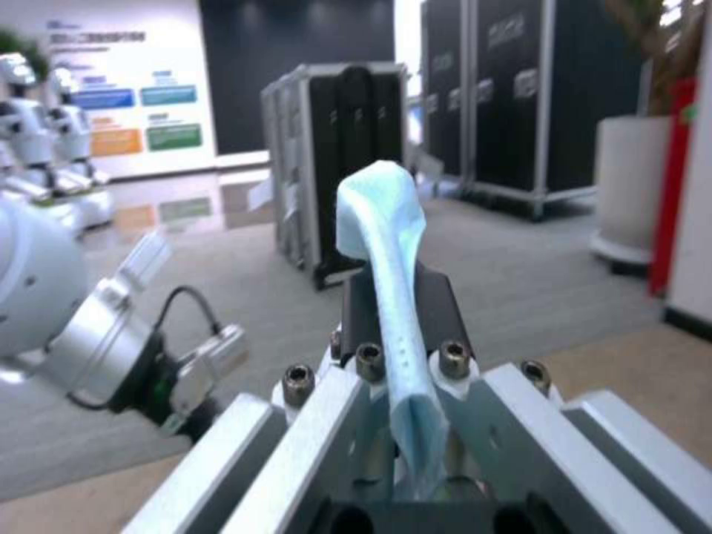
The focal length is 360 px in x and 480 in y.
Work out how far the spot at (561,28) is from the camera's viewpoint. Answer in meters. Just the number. 1.86
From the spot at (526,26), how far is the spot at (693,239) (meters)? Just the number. 1.34
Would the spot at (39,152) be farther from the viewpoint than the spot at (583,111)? yep
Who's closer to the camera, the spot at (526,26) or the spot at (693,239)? spot at (693,239)
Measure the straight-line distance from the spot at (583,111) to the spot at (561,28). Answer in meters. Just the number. 0.38
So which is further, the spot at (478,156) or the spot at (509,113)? spot at (478,156)
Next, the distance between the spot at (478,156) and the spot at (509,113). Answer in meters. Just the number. 0.38
